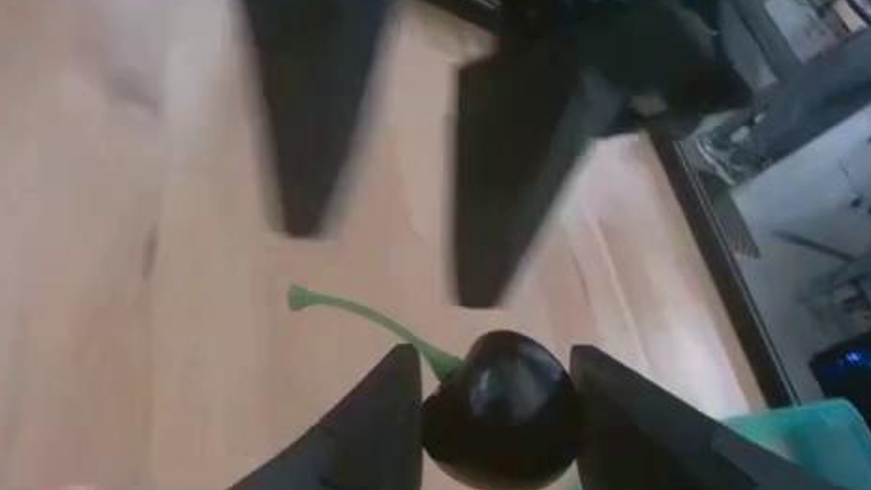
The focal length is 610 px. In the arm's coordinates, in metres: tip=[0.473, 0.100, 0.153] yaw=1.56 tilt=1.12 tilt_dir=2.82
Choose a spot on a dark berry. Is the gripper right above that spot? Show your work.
Dark berry: at (505, 412)
Where the gripper would land: (487, 385)
Offset right in the picture ≈ -0.004 m
Offset up in the picture ≈ -0.011 m
Picture right, in the arm's axes = (cos(yaw), sin(yaw)) = (cos(1.56), sin(1.56)) = (0.011, 1.000)
Picture up, in the arm's axes = (-sin(yaw), cos(yaw)) = (-1.000, 0.011)
Move = offset right × picture right + offset up × picture up = -0.004 × (0.011, 1.000) + (-0.011) × (-1.000, 0.011) = (0.011, -0.004) m
New position = tip + move = (0.473, 0.100) + (0.011, -0.004) = (0.484, 0.096) m
Length of the move = √(0.011² + (-0.004)²) = 0.012 m
Lined up (within 0.02 m)? 0.012 < 0.02, so yes
